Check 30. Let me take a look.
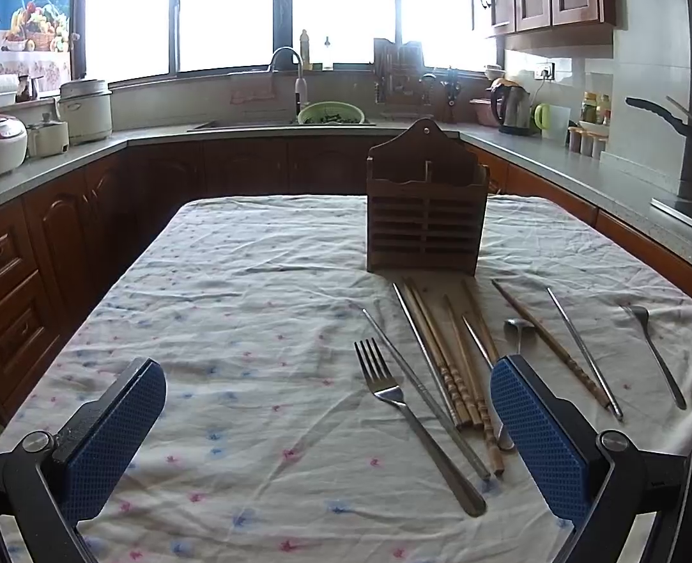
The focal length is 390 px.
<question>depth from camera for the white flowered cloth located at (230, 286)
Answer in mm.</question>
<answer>447 mm</answer>
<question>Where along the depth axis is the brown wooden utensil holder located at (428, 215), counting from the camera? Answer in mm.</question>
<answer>459 mm</answer>
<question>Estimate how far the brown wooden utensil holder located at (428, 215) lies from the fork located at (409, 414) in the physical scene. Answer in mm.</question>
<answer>255 mm</answer>
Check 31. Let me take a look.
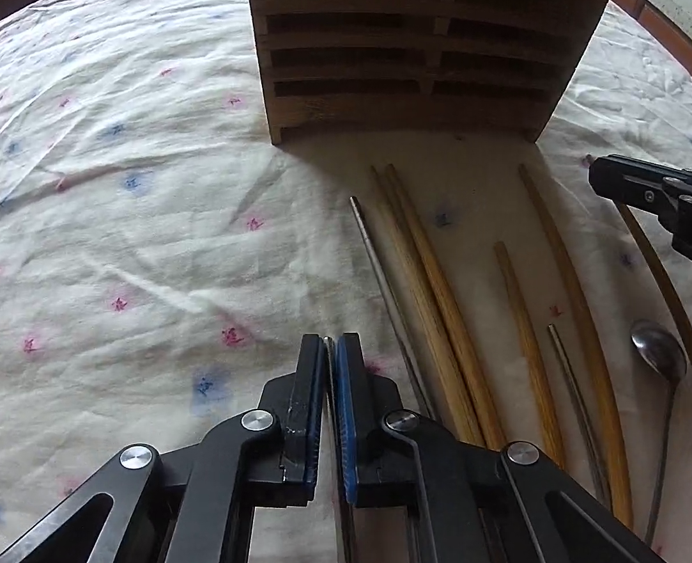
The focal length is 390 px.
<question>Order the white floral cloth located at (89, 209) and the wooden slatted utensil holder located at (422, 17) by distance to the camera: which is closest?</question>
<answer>The wooden slatted utensil holder</answer>
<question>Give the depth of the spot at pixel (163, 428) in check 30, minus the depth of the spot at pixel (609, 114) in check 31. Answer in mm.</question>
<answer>54 mm</answer>
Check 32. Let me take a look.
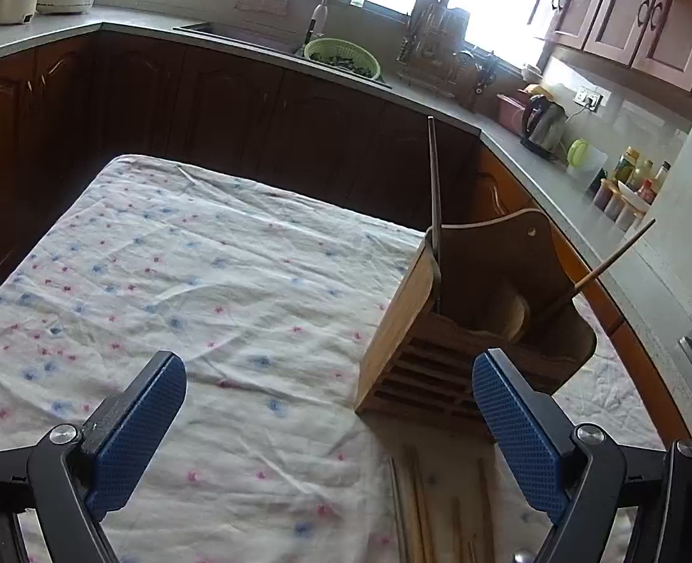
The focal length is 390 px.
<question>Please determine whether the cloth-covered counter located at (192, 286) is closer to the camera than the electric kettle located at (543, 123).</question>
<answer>Yes</answer>
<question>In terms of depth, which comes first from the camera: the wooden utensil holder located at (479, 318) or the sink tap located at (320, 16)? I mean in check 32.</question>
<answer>The wooden utensil holder</answer>
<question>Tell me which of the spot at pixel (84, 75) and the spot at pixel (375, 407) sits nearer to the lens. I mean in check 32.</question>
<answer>The spot at pixel (375, 407)</answer>
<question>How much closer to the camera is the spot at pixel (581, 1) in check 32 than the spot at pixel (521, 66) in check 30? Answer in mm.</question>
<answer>750 mm</answer>
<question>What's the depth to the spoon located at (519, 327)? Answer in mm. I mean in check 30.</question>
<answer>371 mm</answer>
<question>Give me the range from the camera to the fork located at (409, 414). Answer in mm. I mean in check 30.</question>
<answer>283 mm</answer>
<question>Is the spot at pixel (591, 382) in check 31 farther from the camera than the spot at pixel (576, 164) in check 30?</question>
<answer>No</answer>
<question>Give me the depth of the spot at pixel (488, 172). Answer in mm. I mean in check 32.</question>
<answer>1191 mm</answer>
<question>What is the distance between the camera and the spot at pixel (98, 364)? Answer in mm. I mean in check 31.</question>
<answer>120 mm</answer>
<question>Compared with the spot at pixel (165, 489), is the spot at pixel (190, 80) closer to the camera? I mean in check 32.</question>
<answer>No</answer>
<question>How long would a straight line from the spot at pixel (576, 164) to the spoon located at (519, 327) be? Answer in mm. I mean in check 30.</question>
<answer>893 mm</answer>
